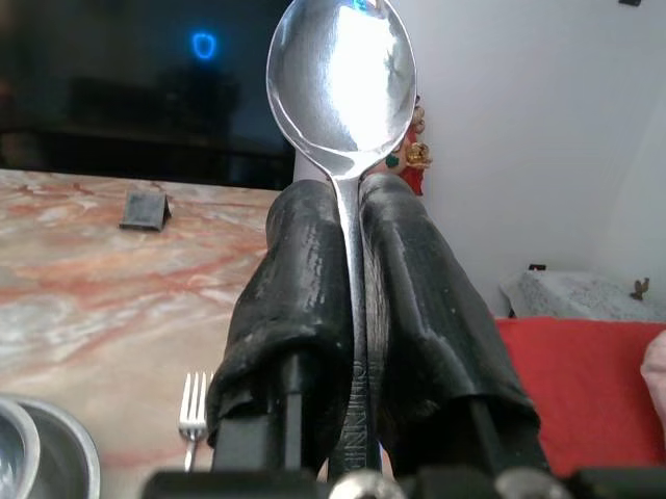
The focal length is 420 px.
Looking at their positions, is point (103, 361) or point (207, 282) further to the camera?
point (207, 282)

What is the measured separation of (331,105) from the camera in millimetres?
112

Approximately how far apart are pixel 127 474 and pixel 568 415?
590 mm

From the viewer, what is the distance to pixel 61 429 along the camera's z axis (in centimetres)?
24.6

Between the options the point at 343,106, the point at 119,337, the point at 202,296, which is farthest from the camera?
the point at 202,296

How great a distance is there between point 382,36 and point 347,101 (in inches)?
0.82

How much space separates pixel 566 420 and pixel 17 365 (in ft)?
2.178

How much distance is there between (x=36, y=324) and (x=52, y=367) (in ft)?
0.241

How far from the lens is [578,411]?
0.603 m

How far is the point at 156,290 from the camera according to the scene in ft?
1.568

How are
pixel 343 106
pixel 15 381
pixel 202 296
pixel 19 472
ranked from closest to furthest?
pixel 343 106 → pixel 19 472 → pixel 15 381 → pixel 202 296

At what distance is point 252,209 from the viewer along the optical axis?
32.46 inches

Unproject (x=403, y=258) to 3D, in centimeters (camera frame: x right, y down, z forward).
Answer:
(1.2, 0.2, 6.7)

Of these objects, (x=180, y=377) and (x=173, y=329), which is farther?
(x=173, y=329)

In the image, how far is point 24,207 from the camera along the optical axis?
0.665 meters

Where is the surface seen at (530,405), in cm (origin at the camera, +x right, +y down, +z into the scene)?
(3.2, 2.6, 6.5)

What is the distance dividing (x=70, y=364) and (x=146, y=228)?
325 mm

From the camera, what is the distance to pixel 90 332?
39.2cm

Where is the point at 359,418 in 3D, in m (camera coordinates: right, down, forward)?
(0.005, 0.031, 0.074)

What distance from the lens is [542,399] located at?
612 millimetres

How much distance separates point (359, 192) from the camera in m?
0.104

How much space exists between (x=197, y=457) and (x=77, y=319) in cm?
21.5

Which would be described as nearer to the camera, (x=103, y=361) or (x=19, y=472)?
(x=19, y=472)
